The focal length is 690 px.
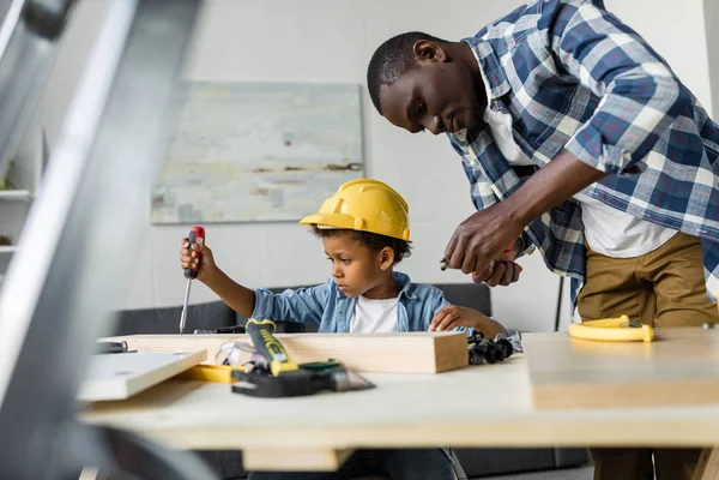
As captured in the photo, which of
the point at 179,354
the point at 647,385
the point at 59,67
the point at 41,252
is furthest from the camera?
the point at 59,67

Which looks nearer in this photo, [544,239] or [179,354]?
[179,354]

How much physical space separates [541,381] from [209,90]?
3.10 m

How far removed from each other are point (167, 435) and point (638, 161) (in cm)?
73

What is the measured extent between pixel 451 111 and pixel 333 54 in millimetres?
2345

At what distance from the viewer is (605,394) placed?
488mm

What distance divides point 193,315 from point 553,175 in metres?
2.11

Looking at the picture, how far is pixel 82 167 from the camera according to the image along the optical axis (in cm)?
30

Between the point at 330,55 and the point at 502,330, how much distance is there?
92.3 inches

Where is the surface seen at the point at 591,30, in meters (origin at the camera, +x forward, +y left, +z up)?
(1.06, -0.35, 0.32)

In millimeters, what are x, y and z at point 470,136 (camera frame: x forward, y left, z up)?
(1441, -230, 215)

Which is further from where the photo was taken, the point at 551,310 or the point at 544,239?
the point at 551,310

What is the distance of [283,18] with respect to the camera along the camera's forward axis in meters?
3.48

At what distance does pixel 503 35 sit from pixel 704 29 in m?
1.91

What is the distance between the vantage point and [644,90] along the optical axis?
94cm

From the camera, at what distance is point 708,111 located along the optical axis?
110 inches

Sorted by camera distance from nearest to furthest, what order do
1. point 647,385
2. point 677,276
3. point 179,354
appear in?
point 647,385 → point 179,354 → point 677,276

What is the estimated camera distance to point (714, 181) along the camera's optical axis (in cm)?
120

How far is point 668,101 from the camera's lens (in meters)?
0.94

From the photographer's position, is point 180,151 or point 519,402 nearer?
point 519,402

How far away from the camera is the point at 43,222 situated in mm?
291

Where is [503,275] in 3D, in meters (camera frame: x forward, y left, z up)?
(1.42, -0.29, -0.07)

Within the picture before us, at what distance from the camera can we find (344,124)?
3.48 meters
